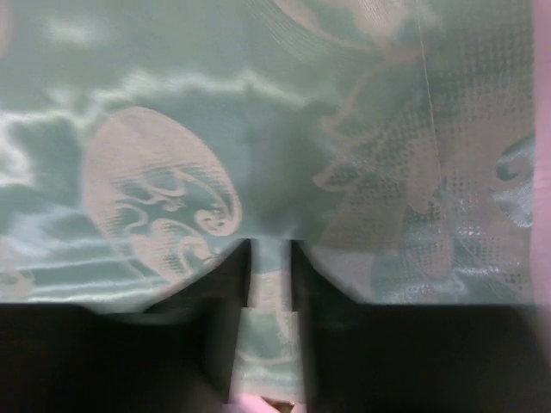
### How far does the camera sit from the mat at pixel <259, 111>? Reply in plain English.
13.1 cm from the camera.

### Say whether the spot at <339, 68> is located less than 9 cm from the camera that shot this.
no

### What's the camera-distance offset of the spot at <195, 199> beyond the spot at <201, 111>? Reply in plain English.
2.2 cm farther.

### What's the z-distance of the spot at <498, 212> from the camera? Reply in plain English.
Looks like 12.9 cm.

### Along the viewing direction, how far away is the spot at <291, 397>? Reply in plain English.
The spot at <291, 397> sits about 20.3 cm away.

